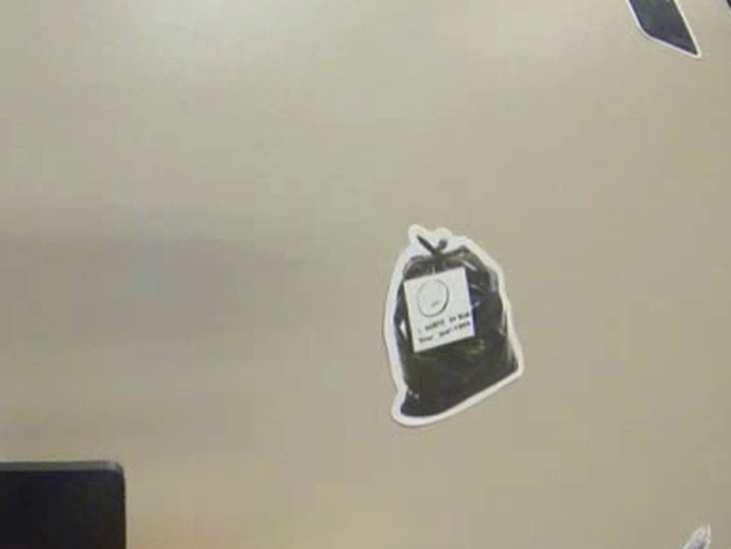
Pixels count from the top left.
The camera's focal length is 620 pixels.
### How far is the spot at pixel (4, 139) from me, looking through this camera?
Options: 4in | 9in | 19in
4in

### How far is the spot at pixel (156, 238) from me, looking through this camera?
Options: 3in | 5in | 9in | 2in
5in

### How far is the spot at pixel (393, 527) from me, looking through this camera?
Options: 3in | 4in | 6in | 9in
6in

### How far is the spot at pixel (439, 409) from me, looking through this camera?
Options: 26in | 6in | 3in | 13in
6in

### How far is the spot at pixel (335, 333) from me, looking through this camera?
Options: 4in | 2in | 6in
6in

